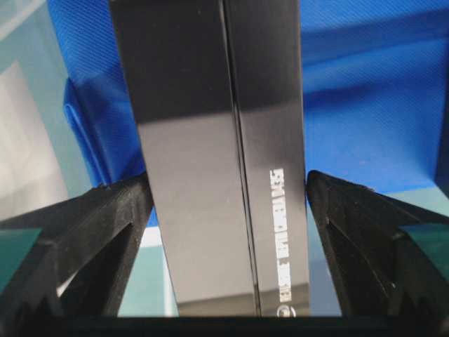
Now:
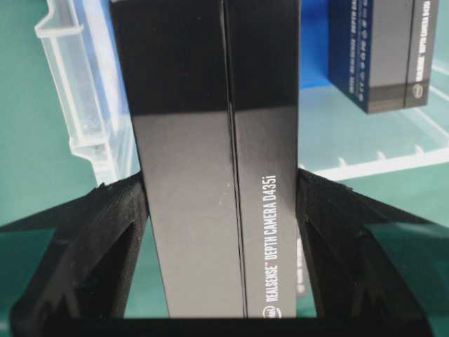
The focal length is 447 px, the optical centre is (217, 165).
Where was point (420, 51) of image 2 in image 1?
out of view
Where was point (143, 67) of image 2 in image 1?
moved
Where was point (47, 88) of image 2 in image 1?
out of view
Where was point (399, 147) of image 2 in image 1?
out of view
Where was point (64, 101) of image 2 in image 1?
out of view
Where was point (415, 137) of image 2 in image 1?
out of view
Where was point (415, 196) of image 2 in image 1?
out of view
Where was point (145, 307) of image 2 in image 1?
out of view
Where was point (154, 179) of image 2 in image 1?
moved
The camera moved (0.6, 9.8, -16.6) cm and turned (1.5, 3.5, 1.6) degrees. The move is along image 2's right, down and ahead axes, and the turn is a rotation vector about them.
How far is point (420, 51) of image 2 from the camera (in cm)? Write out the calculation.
Match in image 1: out of view, so can't triangulate
Estimated depth ≈ 34.2 cm
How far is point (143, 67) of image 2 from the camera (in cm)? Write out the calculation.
Match in image 1: it moved, so can't triangulate
Estimated depth ≈ 12.8 cm
